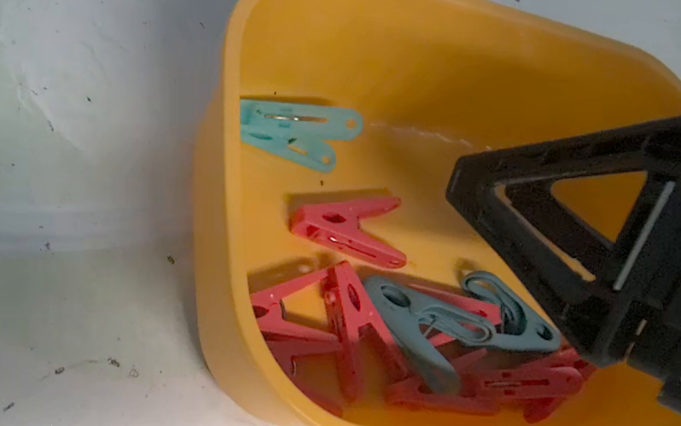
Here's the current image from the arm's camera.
Of the two, the spot at pixel (x=156, y=69) and the spot at pixel (x=5, y=144), the one nearest the camera is the spot at pixel (x=5, y=144).
The spot at pixel (x=352, y=346) appears at a camera distance of 25.2 cm.
The segment joining the spot at pixel (x=416, y=388) and the spot at pixel (x=352, y=346) has a length of 3.4 cm.
The estimated distance from the spot at pixel (x=261, y=177) to the spot at pixel (x=156, y=69) is 6.4 cm.
Relative to the camera, the spot at pixel (x=416, y=388) sits at a depth of 26.1 cm.
The depth of the spot at pixel (x=147, y=30) is 26.2 cm.
